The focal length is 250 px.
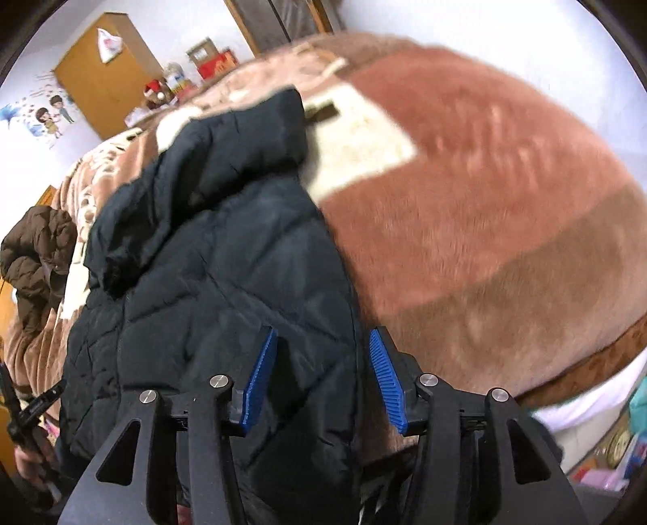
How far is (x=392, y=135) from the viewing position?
0.236 meters

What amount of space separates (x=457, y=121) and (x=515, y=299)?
0.631 ft

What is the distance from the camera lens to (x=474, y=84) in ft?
0.650

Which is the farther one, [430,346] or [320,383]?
[430,346]

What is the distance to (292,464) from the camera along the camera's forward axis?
0.084 meters

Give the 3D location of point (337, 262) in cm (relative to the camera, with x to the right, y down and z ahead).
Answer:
(0.9, -0.5, 13.9)

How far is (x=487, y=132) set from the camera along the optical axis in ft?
0.568

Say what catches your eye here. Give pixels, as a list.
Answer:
- wooden wardrobe (105, 76)

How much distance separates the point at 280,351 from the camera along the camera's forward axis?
11.6 cm

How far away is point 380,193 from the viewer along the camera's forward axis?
21.1 cm

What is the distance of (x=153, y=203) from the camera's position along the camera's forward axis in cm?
25.2

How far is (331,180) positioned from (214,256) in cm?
14.2

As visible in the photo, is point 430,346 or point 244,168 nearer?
point 430,346

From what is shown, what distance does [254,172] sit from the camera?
9.83 inches

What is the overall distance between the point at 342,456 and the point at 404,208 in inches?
6.98

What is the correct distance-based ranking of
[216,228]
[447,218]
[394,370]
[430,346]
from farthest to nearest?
1. [216,228]
2. [447,218]
3. [430,346]
4. [394,370]

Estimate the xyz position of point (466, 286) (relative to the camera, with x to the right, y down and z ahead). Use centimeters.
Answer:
(9.1, 1.0, 13.7)

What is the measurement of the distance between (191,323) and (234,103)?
70.2cm
